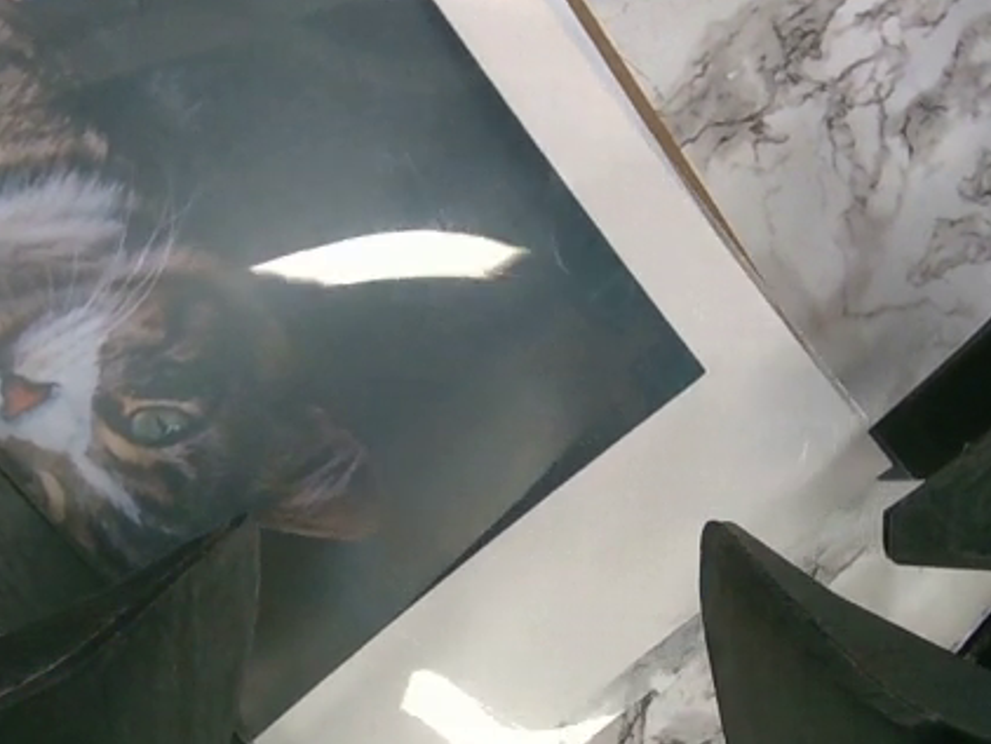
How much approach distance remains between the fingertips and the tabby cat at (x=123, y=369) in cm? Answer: 6.6 centimeters
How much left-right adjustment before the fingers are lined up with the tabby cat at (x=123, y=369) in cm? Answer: left 8.5 centimeters
